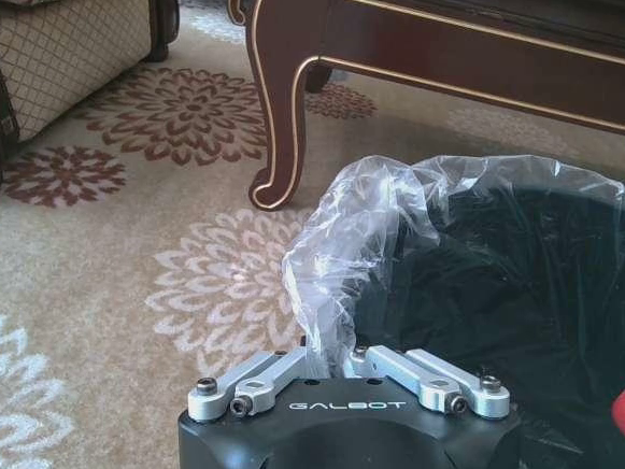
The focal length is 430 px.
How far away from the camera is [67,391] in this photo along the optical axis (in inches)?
19.94

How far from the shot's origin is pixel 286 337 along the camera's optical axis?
0.628 meters

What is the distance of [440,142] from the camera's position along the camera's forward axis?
1284mm

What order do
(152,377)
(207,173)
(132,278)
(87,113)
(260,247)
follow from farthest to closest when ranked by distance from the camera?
1. (87,113)
2. (207,173)
3. (260,247)
4. (132,278)
5. (152,377)

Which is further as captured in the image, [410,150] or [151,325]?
[410,150]

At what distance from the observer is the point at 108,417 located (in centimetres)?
49.1

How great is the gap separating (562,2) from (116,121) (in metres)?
0.925

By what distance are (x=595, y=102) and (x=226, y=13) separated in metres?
1.718

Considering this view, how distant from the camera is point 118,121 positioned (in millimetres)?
1024

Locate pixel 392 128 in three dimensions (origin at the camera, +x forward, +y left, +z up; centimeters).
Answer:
(129.5, -24.1, 32.2)

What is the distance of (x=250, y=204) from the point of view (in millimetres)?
863

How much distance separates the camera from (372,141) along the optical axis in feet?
3.925

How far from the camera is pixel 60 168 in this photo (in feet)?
2.760

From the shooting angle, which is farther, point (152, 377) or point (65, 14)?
point (65, 14)

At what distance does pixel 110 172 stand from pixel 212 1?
1.564 m

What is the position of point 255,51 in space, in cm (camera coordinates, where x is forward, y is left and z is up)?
(67.6, 9.1, 29.1)

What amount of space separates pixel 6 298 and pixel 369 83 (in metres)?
1.334

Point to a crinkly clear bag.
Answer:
(353, 223)
